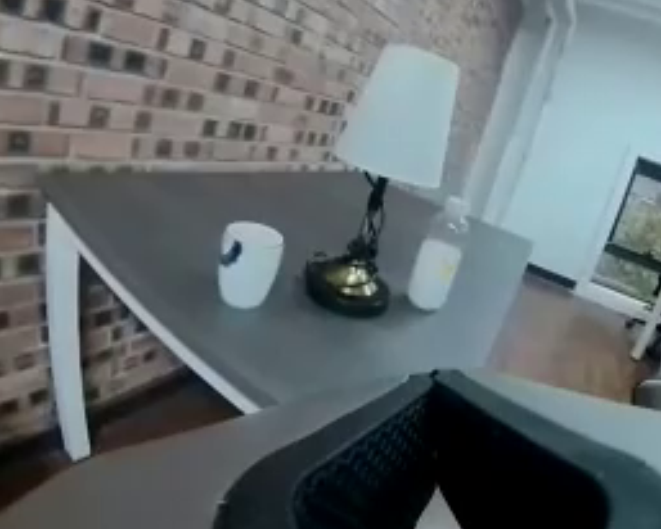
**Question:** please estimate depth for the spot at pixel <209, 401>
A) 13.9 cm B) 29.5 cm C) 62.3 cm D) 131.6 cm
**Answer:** D)

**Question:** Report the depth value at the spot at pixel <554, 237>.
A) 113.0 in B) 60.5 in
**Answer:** A)

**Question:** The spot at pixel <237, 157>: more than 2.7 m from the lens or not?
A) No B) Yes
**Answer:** A)

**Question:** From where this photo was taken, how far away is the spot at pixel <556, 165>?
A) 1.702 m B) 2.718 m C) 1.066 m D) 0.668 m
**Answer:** B)

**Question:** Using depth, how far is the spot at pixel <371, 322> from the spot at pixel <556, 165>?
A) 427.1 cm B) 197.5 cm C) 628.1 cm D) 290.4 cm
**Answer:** D)

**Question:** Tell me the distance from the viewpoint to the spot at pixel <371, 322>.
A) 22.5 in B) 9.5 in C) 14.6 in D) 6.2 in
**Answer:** A)

